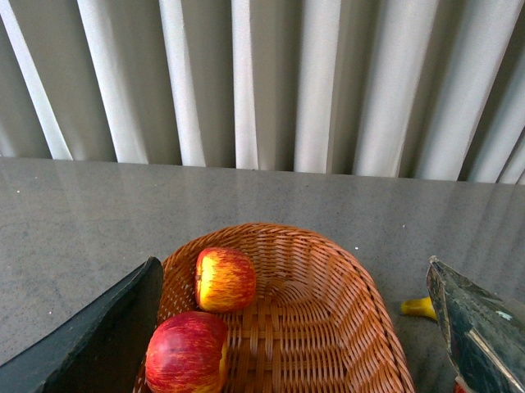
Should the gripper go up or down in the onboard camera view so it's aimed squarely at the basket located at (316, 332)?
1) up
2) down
2
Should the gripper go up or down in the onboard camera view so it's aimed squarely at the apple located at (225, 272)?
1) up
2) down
2
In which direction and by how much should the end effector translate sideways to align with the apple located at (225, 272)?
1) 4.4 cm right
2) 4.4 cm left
2
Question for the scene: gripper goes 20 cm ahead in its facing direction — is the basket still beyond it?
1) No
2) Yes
1
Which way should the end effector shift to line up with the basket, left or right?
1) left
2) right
2
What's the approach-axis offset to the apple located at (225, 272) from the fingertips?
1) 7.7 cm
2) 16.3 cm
2
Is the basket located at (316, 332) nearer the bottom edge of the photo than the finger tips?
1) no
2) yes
2
